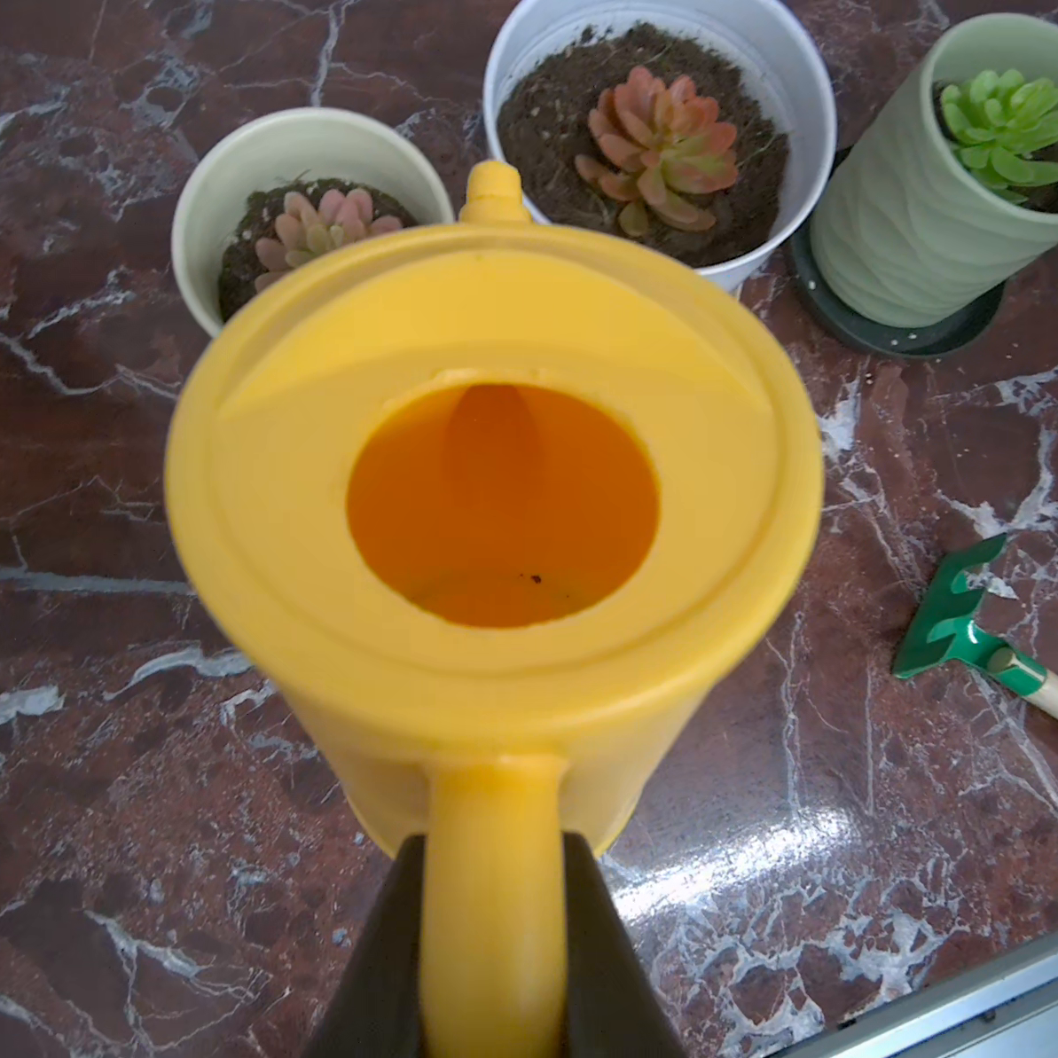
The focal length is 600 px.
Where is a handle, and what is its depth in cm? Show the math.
Position in the image: (492, 920)
Opposite edges: (423, 909), (564, 909)
Size in the image = 564 - 423 = 141 px
Physical size ≈ 1.4 cm
Distance from the camera = focal length * physical size / size in the image = 600 * 1.4 / 141 = 6.0 cm
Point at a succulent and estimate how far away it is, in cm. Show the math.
Position in the image: (658, 133)
Opposite edges: (609, 88), (713, 223)
Size in the image = sqrt((713 - 609)^2 + (223 - 88)^2) = 170 px
Physical size ≈ 6.4 cm
Distance from the camera = focal length * physical size / size in the image = 600 * 6.4 / 170 = 22.6 cm
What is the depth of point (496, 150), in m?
0.212
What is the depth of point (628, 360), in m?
0.089
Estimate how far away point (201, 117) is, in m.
0.340
